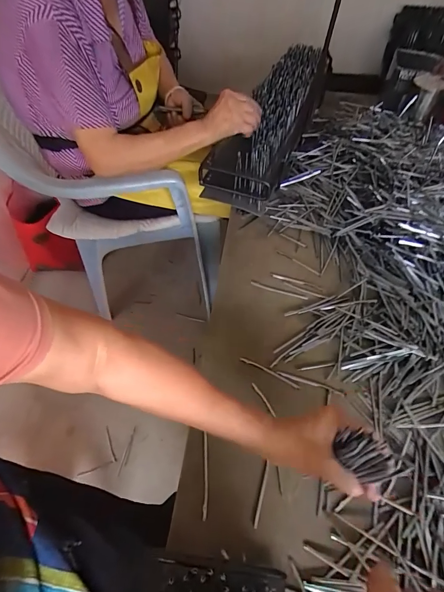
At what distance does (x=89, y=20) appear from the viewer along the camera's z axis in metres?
0.563

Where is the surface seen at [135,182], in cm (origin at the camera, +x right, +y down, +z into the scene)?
(-17.0, -22.2, 66.8)

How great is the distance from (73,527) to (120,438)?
0.553 metres

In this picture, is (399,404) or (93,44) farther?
(93,44)

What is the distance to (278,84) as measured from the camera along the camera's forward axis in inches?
31.80

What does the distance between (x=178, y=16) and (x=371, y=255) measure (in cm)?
149.2

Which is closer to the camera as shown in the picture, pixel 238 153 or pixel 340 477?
pixel 340 477

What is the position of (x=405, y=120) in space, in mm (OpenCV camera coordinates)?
(497, -473, 918)

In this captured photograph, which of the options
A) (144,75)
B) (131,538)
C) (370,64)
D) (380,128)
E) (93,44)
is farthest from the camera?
(370,64)

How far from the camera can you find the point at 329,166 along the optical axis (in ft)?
2.581

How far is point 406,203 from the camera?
2.080 ft

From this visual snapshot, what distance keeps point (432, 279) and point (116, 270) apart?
3.409 ft

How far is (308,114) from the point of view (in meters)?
0.833

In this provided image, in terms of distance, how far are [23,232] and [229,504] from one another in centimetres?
95.5

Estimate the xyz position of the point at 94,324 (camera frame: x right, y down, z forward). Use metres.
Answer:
(-0.127, 0.029, 0.337)

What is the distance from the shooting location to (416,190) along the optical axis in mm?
652

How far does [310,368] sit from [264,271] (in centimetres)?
20.2

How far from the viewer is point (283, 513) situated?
1.399ft

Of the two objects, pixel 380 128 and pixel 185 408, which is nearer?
pixel 185 408

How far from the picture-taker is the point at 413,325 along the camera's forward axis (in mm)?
562

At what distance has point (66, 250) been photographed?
41.52 inches

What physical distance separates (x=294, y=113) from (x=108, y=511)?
834 mm

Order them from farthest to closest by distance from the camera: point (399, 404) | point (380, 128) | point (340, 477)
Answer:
1. point (380, 128)
2. point (399, 404)
3. point (340, 477)
